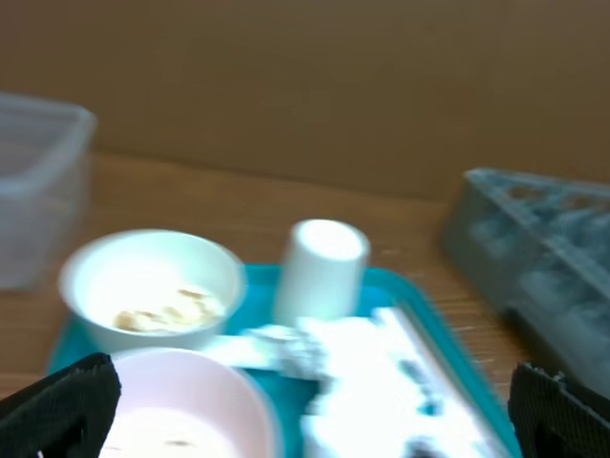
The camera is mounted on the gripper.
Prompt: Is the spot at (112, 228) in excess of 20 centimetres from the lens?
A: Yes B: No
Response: A

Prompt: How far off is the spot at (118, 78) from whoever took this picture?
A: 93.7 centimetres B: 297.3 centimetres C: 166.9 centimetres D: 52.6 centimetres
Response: D

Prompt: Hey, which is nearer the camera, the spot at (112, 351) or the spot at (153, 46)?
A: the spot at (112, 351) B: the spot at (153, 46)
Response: A

